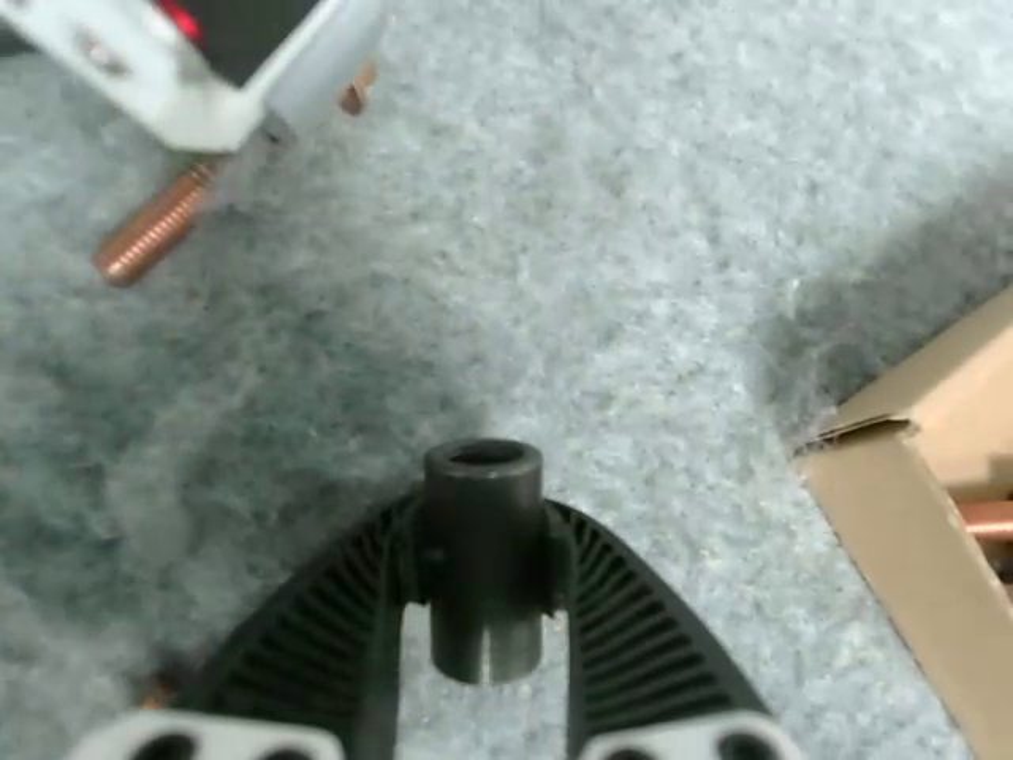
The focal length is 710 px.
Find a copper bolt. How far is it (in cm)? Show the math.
Location: (160, 225)
Edges: (104, 276), (217, 172)
Apparent size = √((217 - 104)² + (276 - 172)²) = 154 px
Real size ≈ 3.0 cm
Distance = focal length · real size / apparent size = 710 · 3.0 / 154 = 13.8 cm
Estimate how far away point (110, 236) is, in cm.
14.1
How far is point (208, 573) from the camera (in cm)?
13.4
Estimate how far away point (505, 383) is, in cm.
15.9
